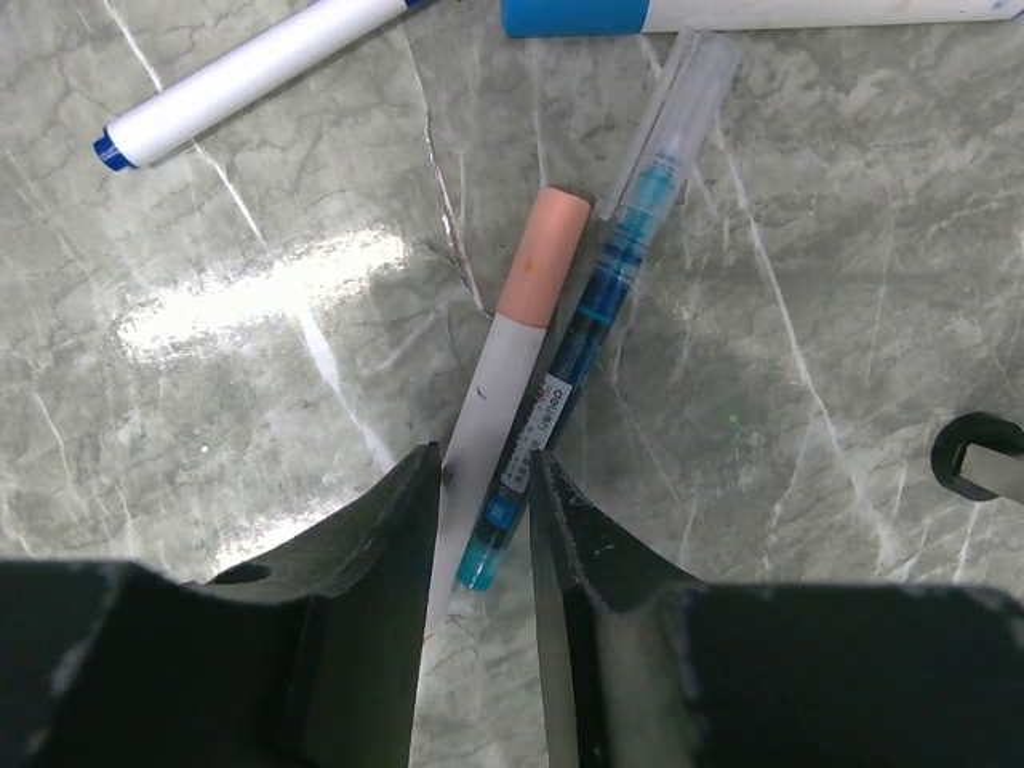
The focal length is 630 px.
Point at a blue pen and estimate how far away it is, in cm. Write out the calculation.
Pixel: (701, 63)
Edges: (470, 587), (714, 36)
Size in the image = √((714 - 470)² + (587 - 36)²) = 603 px
Physical size ≈ 14.5 cm
Distance from the camera = focal length × physical size / size in the image = 630 × 14.5 / 603 = 15.1 cm
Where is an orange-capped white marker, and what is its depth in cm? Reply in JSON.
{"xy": [560, 215], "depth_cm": 13.7}
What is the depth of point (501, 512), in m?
0.158
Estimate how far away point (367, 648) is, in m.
0.076
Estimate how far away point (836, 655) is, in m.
0.032
